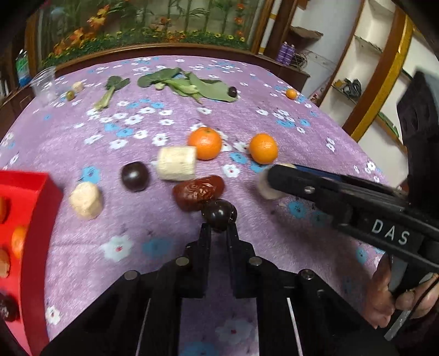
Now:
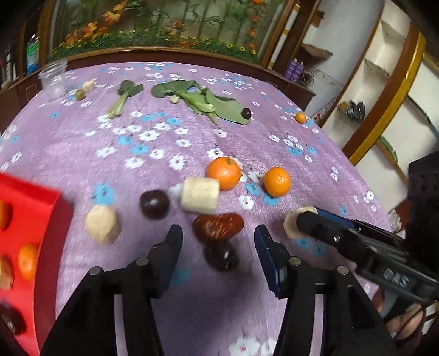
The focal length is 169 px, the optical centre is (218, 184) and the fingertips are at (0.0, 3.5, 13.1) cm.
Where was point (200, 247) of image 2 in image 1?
[181, 215]
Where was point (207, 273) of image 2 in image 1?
[187, 241]
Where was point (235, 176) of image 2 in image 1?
[215, 144]
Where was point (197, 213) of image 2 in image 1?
[176, 181]
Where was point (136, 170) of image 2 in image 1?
[120, 150]
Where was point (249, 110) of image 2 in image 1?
[235, 88]
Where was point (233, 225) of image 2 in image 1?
[211, 186]
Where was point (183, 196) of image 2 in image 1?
[159, 165]
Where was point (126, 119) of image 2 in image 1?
[112, 109]
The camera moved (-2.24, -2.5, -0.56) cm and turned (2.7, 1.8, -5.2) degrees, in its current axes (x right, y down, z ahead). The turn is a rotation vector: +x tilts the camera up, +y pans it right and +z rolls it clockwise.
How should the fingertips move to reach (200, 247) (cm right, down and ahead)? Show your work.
In image 1: (181, 215)
Lens distortion: small
Corrected for the turn = (181, 215) rotated by (-2.7, -1.8, 5.2) degrees = (172, 220)
Parallax in x = 172 - 200 = -28 px
Pixels from centre = 172 - 218 = -46 px
Depth = (focal length · move right - pixels from centre · move ahead) / parallax = (169 · (-2.24) - (-46) · (-0.56)) / (-28) = (-378.56 - 25.76) / (-28) = -404.32 / (-28) = 14.4 cm
Right of the camera ≈ -1.6 cm
Down from the camera ≈ 5.7 cm
From the fingertips = (right, down, depth) - fingertips = (-1.6, 5.7, 14.4) - (0.0, 3.5, 13.1) = (-1.6, 2.2, 1.3) cm
If I closed now, would that point be between the fingertips? no
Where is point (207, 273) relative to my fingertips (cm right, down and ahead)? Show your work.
In image 1: (187, 241)
Lens distortion: large, but it mostly cancels out here
Corrected for the turn = (187, 241) rotated by (-2.7, -1.8, 5.2) degrees = (175, 247)
Parallax in x = 175 - 207 = -32 px
Pixels from centre = 175 - 218 = -43 px
Depth = (focal length · move right - pixels from centre · move ahead) / parallax = (169 · (-2.24) - (-43) · (-0.56)) / (-32) = (-378.56 - 24.08) / (-32) = -402.64 / (-32) = 12.6 cm
Right of the camera ≈ -1.0 cm
Down from the camera ≈ 7.4 cm
From the fingertips = (right, down, depth) - fingertips = (-1.0, 7.4, 12.6) - (0.0, 3.5, 13.1) = (-1.0, 3.9, -0.5) cm
If I closed now, would that point be between the fingertips? no
